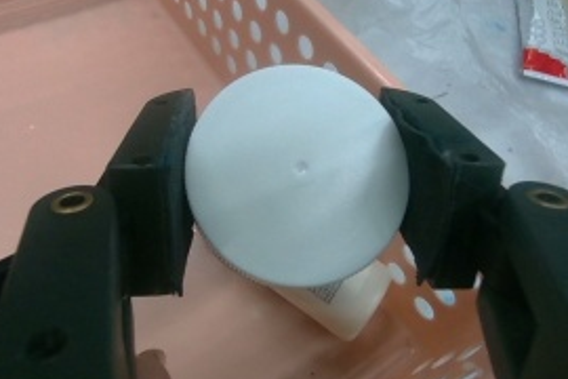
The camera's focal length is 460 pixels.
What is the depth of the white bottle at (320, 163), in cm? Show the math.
Actual size ≈ 4.6 cm
Edge pixels: (246, 277), (367, 94)
Size in the image = √((367 - 246)² + (277 - 94)²) = 219 px
Distance from the camera = focal length · actual size / size in the image = 460 · 4.6 / 219 = 9.7 cm
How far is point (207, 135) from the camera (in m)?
0.10
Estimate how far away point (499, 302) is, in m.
0.07
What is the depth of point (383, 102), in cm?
10.6
